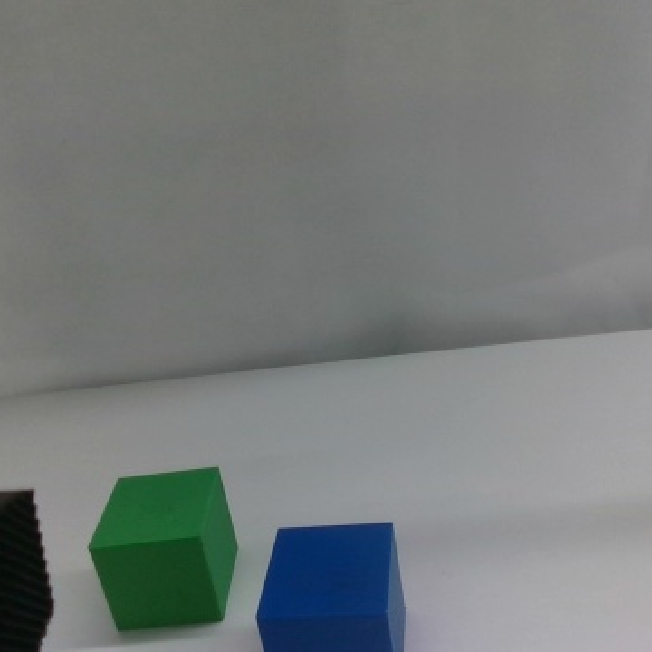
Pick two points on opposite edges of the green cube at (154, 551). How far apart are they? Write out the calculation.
Real span ≈ 7.0 cm
Opposite edges: (92, 559), (236, 542)
Span in the image = √((236 - 92)² + (559 - 542)²) = 145 px
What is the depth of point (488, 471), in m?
0.452
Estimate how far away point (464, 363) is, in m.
0.562
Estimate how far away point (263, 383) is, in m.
0.574
